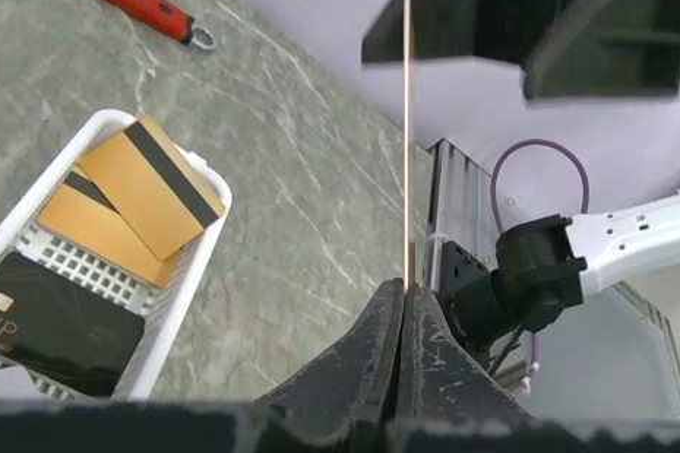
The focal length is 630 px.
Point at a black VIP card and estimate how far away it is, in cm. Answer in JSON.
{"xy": [38, 320], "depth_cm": 34.4}
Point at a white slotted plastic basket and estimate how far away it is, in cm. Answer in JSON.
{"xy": [160, 306], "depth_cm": 39.8}
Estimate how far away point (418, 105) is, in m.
0.824
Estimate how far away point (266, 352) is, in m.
0.465
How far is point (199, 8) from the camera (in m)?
0.622
